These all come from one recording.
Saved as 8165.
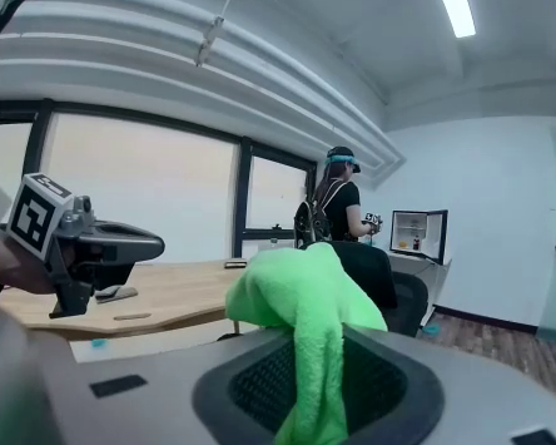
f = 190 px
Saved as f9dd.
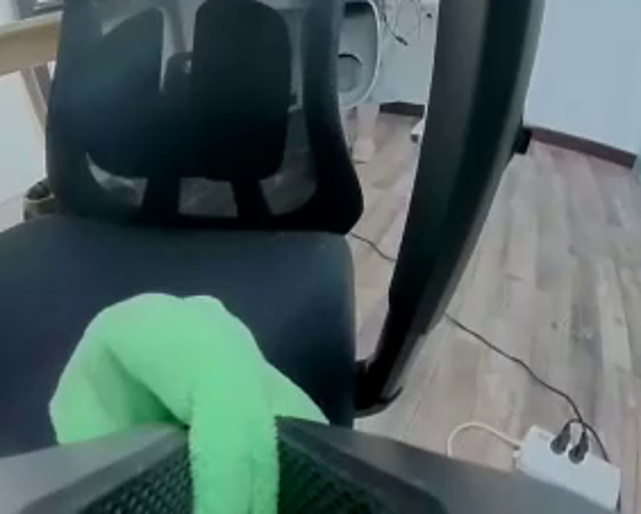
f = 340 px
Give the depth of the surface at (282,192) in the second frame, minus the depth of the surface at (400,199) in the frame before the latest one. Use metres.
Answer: -1.72 meters.
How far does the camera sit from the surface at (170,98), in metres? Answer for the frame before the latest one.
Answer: 1.08 meters.
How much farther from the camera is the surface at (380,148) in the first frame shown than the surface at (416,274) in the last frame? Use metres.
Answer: 1.76 meters.
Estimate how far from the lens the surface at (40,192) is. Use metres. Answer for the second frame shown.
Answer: 0.88 meters.
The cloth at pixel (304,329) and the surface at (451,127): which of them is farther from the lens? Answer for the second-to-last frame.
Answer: The surface at (451,127).
